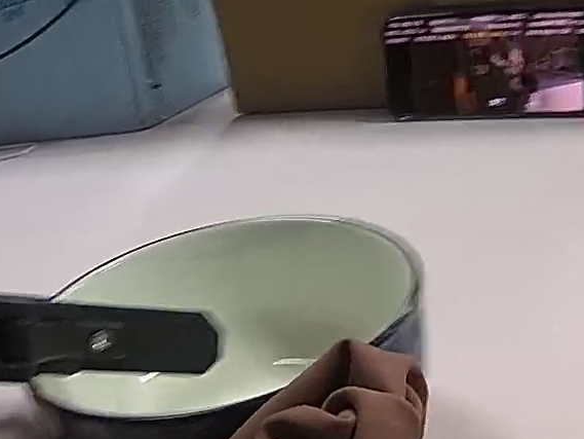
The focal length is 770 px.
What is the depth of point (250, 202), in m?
0.453
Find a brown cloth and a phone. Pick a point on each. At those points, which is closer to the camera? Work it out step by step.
Brown cloth: at (346, 428), depth ≈ 12.4 cm
Phone: at (489, 61), depth ≈ 52.8 cm
Compare the depths: 12.4 < 52.8
Closer to the camera: brown cloth
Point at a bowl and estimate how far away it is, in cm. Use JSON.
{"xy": [283, 288], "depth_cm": 24.1}
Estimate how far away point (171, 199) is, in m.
0.481
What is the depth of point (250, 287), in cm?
24.3
